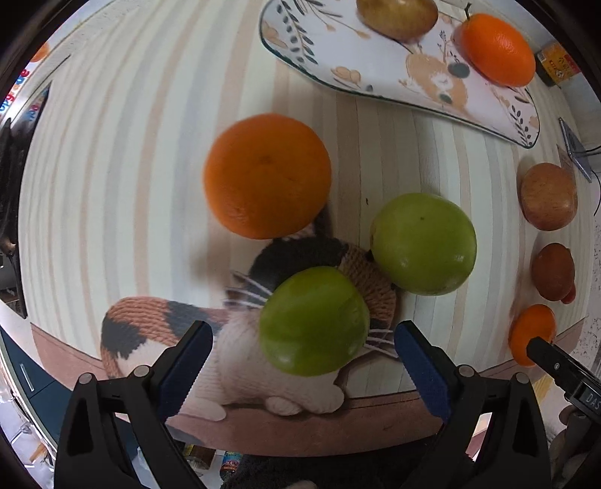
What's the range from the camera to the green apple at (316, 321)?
~96mm
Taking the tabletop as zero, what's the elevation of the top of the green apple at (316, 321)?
~45mm
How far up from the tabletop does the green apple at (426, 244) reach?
~49mm
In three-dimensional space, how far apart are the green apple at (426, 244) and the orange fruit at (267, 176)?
~73mm
